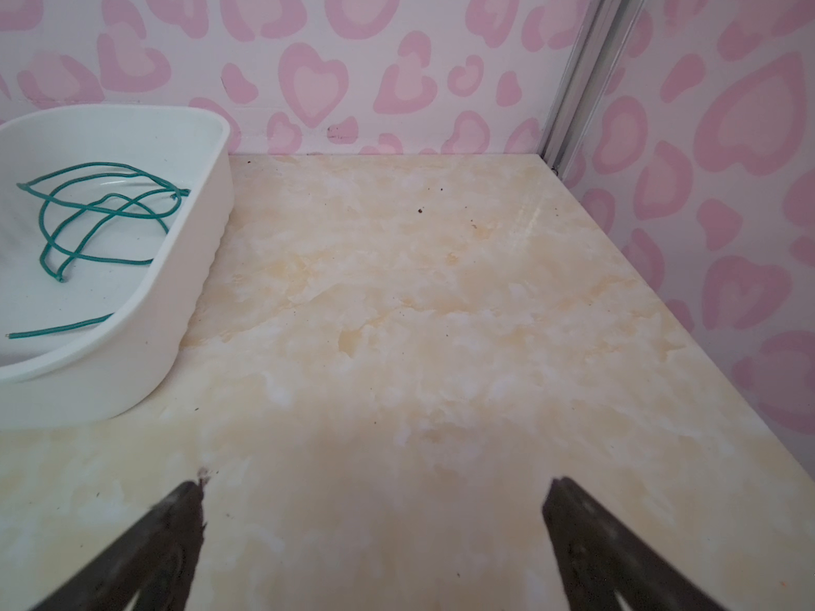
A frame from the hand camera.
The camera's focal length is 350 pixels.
To be in line with the white tray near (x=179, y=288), the fingertips should slide 11cm left.
The forward offset of the white tray from the gripper's fingertips along the gripper's axis is 12cm.
